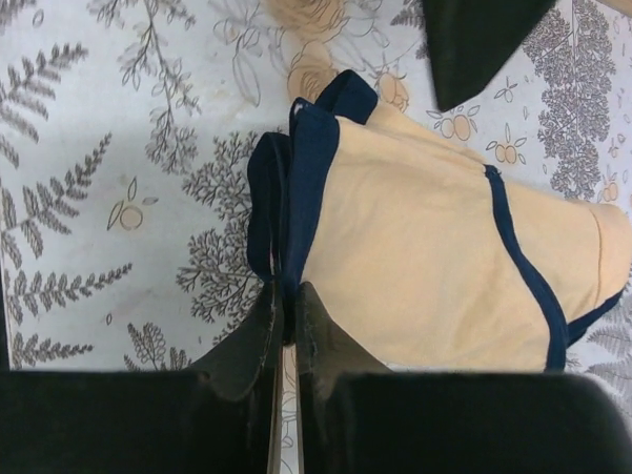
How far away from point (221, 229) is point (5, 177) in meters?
0.069

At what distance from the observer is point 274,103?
176 millimetres

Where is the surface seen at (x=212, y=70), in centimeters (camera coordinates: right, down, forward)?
(-3.8, -6.1, 16.4)

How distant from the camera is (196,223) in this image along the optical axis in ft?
0.518

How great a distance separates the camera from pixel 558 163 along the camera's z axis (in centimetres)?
26.4

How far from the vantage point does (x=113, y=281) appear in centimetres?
14.3

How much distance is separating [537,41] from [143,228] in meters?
0.239

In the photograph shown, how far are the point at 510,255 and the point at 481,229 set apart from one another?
21mm

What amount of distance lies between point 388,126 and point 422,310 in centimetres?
7.4

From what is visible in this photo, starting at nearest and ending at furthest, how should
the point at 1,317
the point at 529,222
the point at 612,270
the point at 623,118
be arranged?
the point at 1,317, the point at 529,222, the point at 612,270, the point at 623,118

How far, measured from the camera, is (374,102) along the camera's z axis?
7.17 inches

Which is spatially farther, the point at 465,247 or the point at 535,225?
the point at 535,225

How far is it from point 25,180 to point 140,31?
63mm

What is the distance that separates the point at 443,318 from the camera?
0.601 feet

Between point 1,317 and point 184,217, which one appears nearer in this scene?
point 1,317

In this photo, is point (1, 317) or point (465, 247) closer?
point (1, 317)

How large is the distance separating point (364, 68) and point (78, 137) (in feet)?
0.394

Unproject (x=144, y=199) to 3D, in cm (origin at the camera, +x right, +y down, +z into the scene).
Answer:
(-5.8, -1.3, 14.9)

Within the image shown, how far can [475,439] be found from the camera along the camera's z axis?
3.2 centimetres

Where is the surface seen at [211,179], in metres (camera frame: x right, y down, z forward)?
(-0.038, -0.021, 0.162)

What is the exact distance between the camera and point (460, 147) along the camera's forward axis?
22.2cm

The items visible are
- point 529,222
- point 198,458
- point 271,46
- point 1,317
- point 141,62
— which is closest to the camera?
point 198,458

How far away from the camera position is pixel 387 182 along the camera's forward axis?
0.174m
